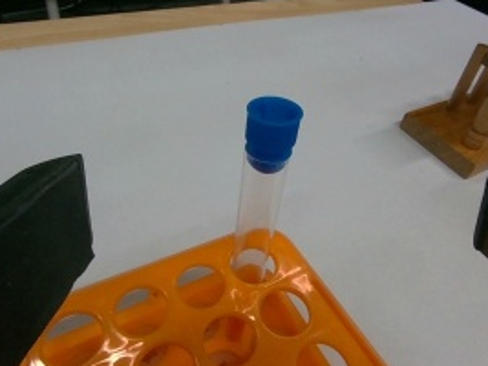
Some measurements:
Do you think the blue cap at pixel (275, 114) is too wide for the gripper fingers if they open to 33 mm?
No

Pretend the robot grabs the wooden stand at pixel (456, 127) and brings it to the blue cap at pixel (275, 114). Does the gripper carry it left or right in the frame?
Left

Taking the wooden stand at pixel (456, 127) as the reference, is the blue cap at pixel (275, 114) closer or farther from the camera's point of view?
Closer

